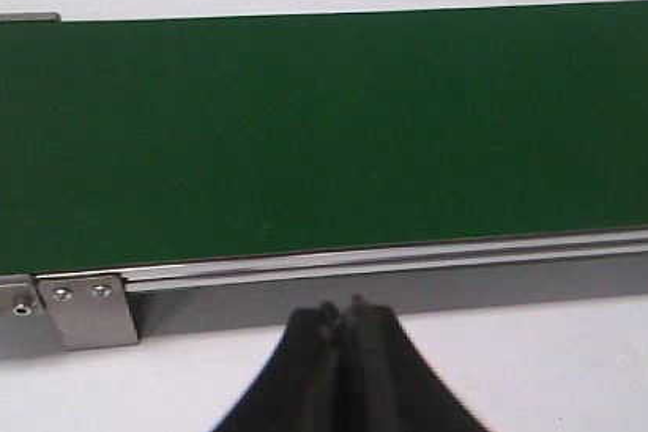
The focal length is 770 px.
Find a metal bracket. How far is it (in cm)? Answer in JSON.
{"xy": [89, 306], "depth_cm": 33.7}
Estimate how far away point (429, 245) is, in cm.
34.2
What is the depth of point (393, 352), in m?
0.100
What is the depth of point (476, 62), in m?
0.409
